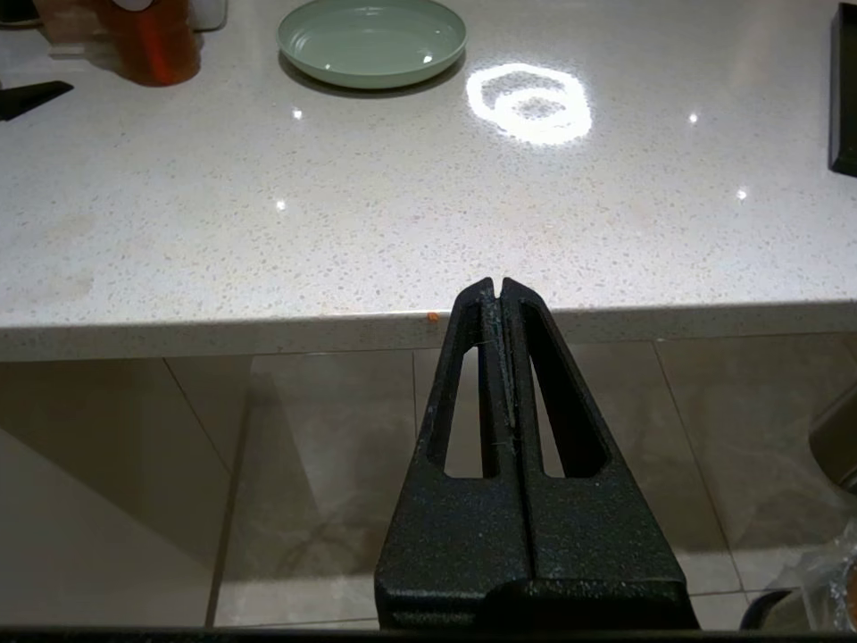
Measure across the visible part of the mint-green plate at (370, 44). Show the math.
Real size ≈ 19.1 cm
Endpoints: (279, 44), (463, 44)
Apparent size = 463 − 279 = 184 px
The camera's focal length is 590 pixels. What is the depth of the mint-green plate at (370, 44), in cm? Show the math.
Distance from the camera = focal length × real size ÷ apparent size = 590 × 19.1 ÷ 184 = 61.2 cm
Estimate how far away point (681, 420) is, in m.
1.361
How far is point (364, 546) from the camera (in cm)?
114.0
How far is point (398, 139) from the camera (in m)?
0.529
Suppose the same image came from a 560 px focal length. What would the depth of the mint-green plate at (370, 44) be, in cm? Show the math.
Distance from the camera = focal length × real size ÷ apparent size = 560 × 19.1 ÷ 184 = 58.1 cm
